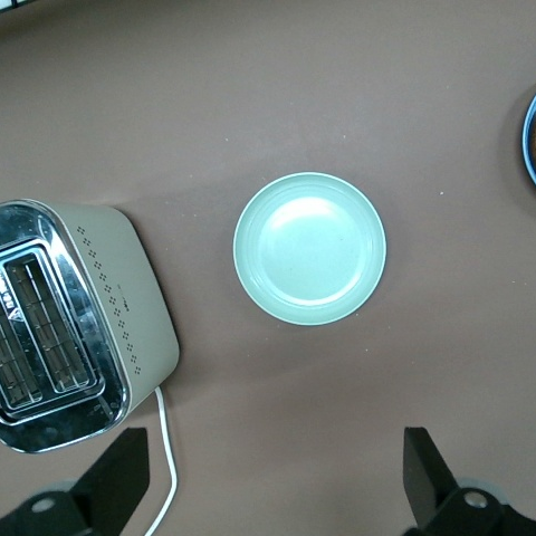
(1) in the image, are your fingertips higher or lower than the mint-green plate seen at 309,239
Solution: lower
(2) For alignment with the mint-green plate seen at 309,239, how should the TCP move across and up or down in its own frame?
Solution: right: 1.6 centimetres, up: 7.0 centimetres
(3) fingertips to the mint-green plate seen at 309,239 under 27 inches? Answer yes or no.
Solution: yes
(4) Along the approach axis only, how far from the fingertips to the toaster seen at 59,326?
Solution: about 27.5 centimetres
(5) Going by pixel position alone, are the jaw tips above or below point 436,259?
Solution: below
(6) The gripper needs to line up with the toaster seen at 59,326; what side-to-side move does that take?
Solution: left: 24.1 centimetres
